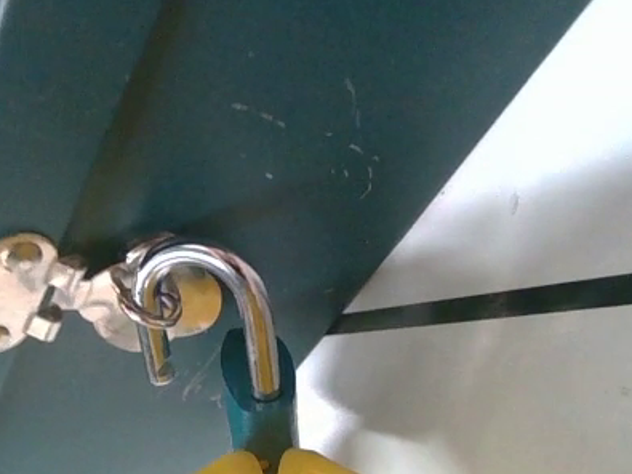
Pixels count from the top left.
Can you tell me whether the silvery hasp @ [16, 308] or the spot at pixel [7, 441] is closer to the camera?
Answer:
the silvery hasp @ [16, 308]
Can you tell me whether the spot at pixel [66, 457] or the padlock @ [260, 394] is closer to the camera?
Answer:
the padlock @ [260, 394]
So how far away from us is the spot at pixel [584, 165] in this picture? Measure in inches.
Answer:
3.6 in
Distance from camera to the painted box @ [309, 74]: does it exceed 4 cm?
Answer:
yes
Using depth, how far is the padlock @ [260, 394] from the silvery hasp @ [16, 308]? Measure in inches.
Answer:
1.5 in
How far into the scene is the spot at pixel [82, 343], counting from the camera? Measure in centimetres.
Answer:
10.1 cm
